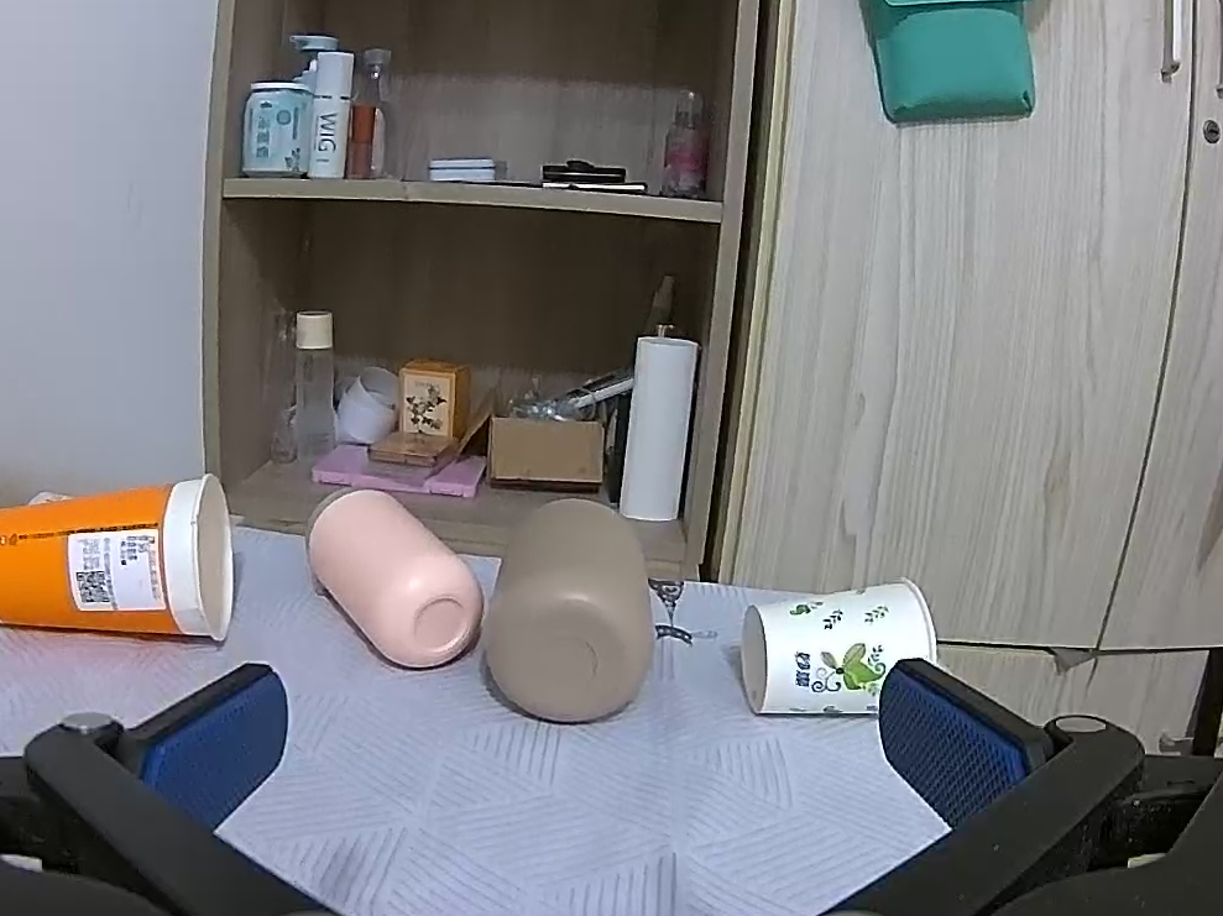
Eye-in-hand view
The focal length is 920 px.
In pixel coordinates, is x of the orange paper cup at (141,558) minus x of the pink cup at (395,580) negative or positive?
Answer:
negative
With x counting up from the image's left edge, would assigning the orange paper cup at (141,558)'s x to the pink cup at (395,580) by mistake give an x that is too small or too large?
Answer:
too small
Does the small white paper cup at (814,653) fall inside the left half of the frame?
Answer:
no
